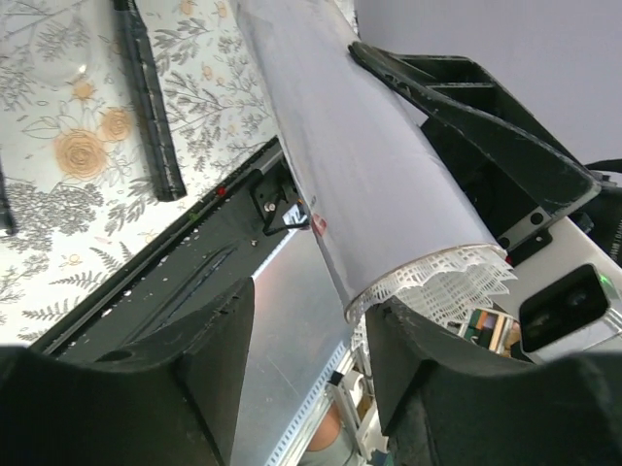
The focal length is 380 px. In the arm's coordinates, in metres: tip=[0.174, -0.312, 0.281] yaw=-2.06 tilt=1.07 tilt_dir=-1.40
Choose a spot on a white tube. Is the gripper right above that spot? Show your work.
White tube: at (387, 208)
Where the gripper would land: (30, 201)
Error right in the image ~ 0.007 m
Error up in the image ~ 0.033 m
Image right, in the arm's axes = (cos(yaw), sin(yaw)) = (cos(-2.06), sin(-2.06)) = (-0.470, -0.883)
Image up, in the arm's axes = (-sin(yaw), cos(yaw)) = (0.883, -0.470)
Move = error right * image right + error up * image up = 0.007 * (-0.470, -0.883) + 0.033 * (0.883, -0.470) = (0.026, -0.022) m
Target = tip + move = (0.174, -0.312) + (0.026, -0.022) = (0.200, -0.334) m
Distance to move = sqrt(0.026**2 + (-0.022)**2) = 0.034 m
Lined up (within 0.02 m)? 0.034 >= 0.02, so no
